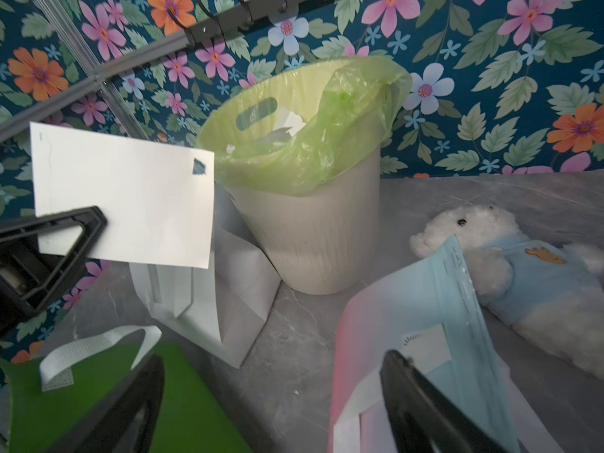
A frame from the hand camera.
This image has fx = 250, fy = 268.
Which side would I find the receipt at pixel (126, 196) on relative to my fingers, left or right?
Answer:
Left
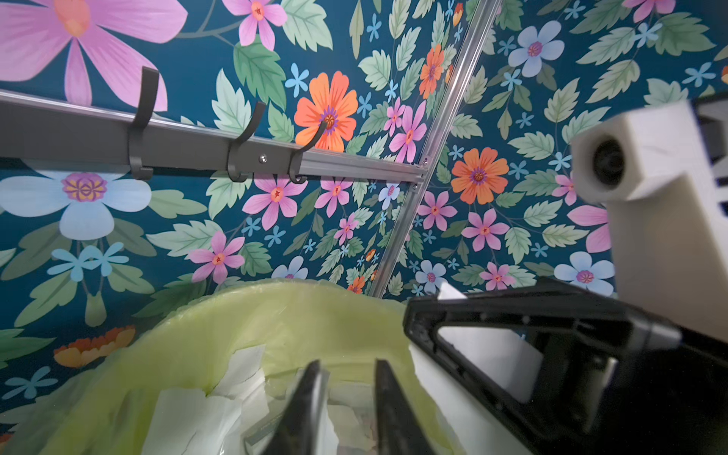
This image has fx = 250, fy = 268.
Which side would I find the green liner at pixel (275, 315) on relative to my fingers, left or right?
Answer:
Left
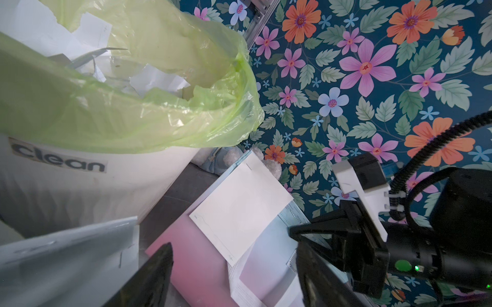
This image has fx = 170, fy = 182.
Which side would I find the pink bag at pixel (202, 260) on relative to my fingers, left or right?
Answer:
Left
